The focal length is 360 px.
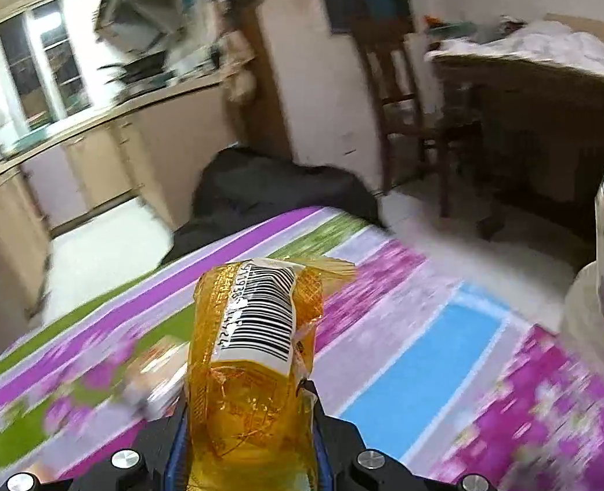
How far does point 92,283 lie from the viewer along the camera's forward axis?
166.4 centimetres

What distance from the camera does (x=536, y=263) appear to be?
3.918ft

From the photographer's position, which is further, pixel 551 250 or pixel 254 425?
pixel 551 250

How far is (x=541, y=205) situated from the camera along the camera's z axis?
1190 millimetres

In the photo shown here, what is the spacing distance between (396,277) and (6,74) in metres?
3.653

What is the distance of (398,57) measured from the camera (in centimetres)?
174.5

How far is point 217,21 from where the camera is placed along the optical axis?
1.315 metres

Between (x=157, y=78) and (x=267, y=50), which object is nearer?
(x=267, y=50)

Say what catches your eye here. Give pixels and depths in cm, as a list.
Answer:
- striped tablecloth (441, 334): 30.6 cm

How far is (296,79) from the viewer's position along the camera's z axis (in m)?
1.472

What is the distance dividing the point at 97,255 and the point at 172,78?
1200 millimetres

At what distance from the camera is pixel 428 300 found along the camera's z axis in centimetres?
34.9

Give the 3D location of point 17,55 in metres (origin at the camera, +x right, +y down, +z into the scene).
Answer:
(-2.496, -1.954, 2.198)

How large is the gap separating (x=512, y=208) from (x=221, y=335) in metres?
1.461

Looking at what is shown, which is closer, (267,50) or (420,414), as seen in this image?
(420,414)

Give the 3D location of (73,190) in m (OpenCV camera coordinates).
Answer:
(-1.865, -0.528, 2.530)

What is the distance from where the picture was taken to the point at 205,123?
1.586 metres

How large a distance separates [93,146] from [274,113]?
1.876 m
